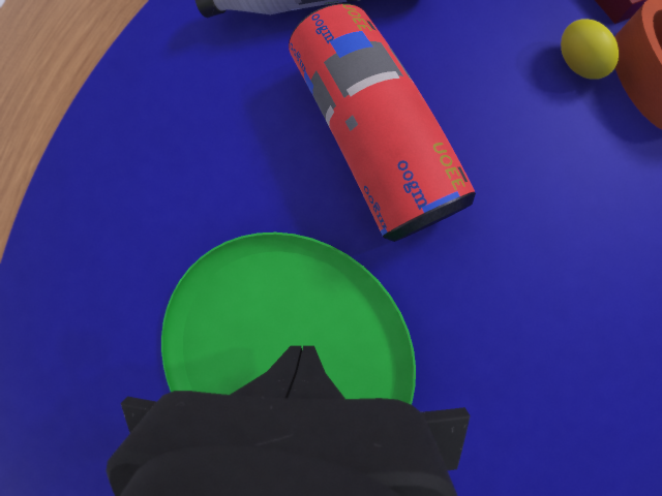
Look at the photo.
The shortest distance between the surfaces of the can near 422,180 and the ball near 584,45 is 11.4 centimetres.
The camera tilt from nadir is 11 deg.
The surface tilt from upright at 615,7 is 0 deg.
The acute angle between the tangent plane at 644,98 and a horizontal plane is 90 deg.
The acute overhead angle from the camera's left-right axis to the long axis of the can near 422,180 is 65 deg.
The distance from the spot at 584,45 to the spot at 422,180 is 15.2 centimetres.
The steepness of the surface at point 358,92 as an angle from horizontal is 14 deg.
